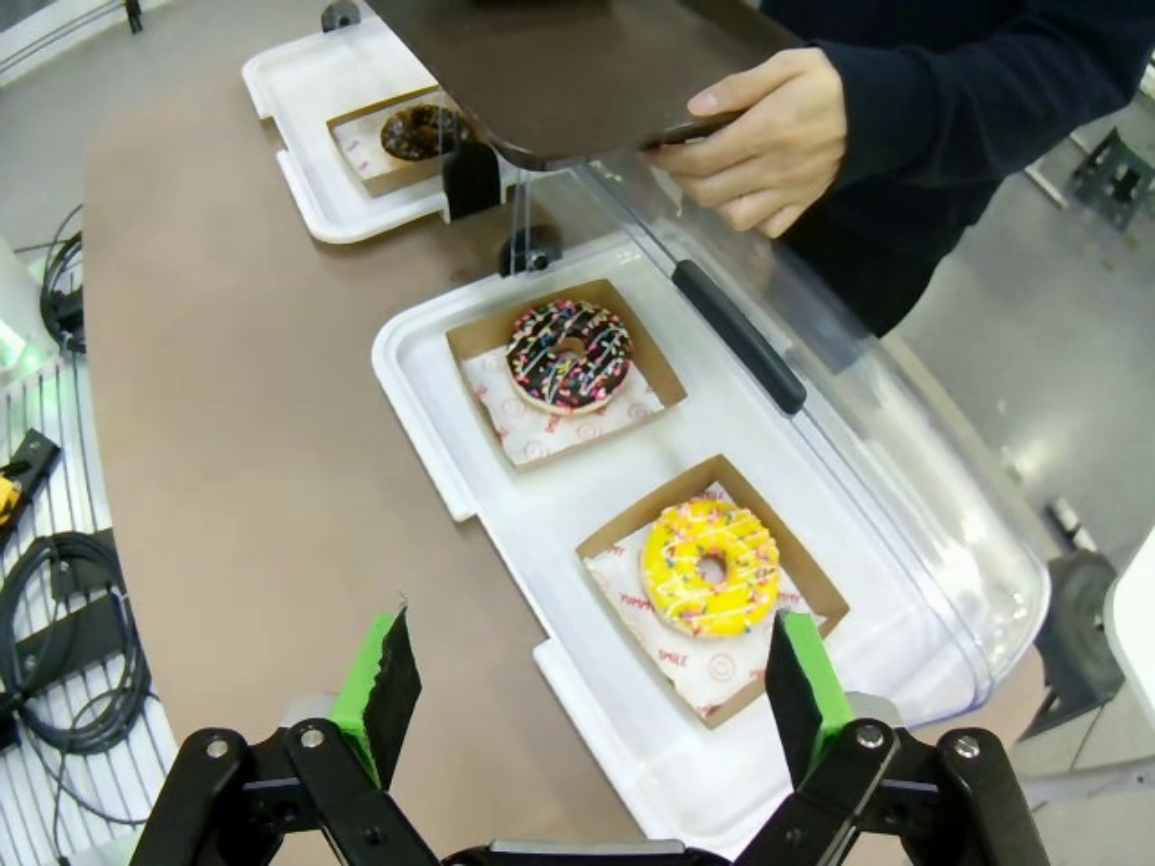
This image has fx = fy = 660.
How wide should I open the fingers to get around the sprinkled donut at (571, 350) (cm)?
It measures about 9.1 cm.
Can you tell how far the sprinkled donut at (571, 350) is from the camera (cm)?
Roughly 48.0 cm from the viewpoint.
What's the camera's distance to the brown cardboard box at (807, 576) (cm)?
That's 42.1 cm.
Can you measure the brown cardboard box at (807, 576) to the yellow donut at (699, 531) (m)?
approx 0.084 m
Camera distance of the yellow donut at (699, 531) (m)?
Estimated at 0.419 m.
